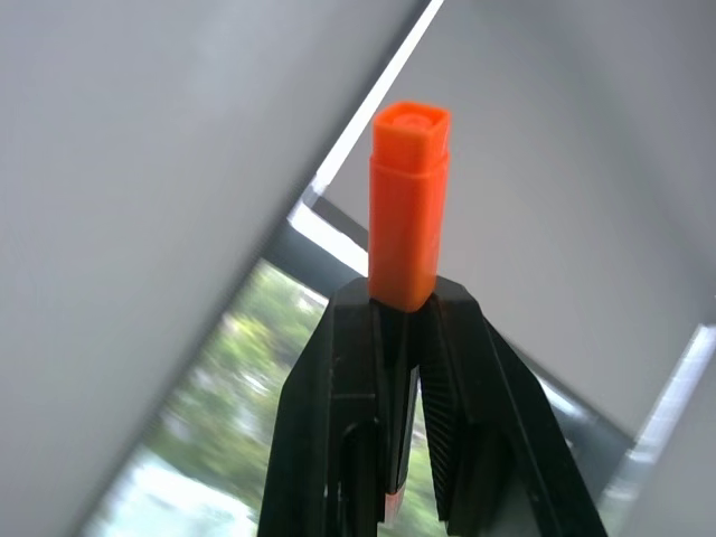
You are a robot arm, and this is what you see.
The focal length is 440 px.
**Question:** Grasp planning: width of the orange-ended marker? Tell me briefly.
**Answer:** The physical width of the orange-ended marker comes out to 0.5 inches.

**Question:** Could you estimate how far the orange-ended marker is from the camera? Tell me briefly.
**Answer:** Looking through the camera, the orange-ended marker is about 2.6 inches away.

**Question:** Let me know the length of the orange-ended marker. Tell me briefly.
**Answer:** The longest side of the orange-ended marker is approximately 1.4 inches.

